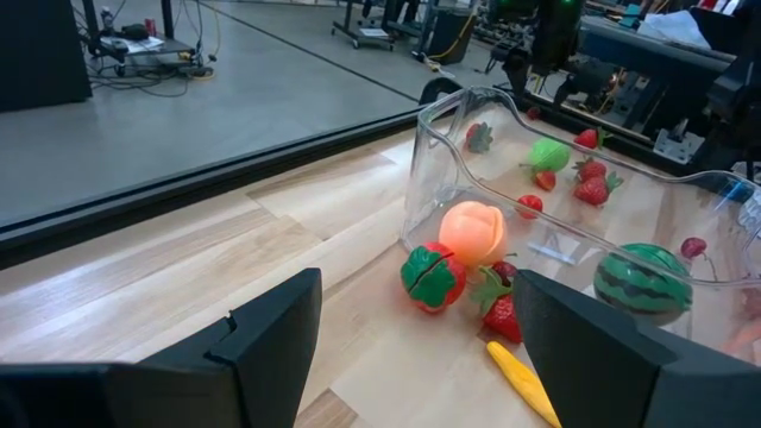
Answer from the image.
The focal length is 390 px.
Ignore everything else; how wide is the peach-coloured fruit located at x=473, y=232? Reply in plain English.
5.0 cm
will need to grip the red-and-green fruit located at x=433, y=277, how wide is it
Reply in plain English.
Close to 3.9 cm.
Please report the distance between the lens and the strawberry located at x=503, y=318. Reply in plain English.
Roughly 27.4 cm.
